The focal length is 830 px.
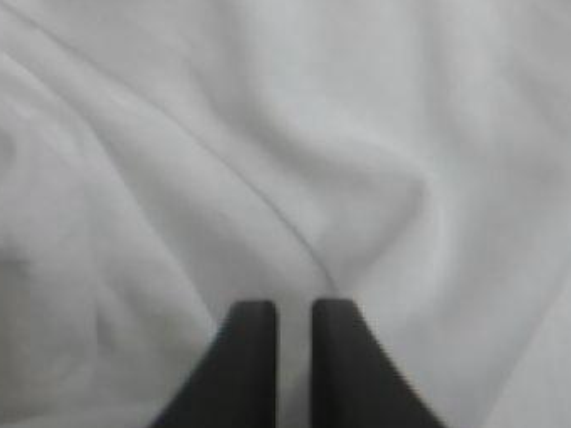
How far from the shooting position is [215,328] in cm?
16.9

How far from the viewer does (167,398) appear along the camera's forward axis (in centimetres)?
17.2

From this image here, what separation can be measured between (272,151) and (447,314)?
1.90 inches

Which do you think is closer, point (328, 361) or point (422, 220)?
point (328, 361)

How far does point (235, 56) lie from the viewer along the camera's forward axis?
0.524 ft

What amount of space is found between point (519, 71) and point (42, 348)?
0.110 meters

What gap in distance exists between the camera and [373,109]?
0.164m

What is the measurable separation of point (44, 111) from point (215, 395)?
8.6cm

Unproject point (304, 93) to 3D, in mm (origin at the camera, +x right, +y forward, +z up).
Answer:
(4, 161, 24)

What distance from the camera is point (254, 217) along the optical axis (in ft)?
0.541

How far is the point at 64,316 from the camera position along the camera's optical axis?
0.543 ft

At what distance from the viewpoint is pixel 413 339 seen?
0.168 metres

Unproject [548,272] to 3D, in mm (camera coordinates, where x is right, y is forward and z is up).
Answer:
(53, 171, -12)

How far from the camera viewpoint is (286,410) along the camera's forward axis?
16.8 cm

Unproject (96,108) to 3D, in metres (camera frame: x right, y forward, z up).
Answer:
(-0.036, 0.160, 0.020)

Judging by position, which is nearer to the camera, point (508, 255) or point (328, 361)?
point (328, 361)

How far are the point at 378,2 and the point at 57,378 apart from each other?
9.9 centimetres

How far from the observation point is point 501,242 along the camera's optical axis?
0.169 metres

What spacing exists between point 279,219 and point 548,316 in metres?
0.059

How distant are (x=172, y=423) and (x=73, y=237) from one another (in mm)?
81

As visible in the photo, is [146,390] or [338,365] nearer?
[338,365]
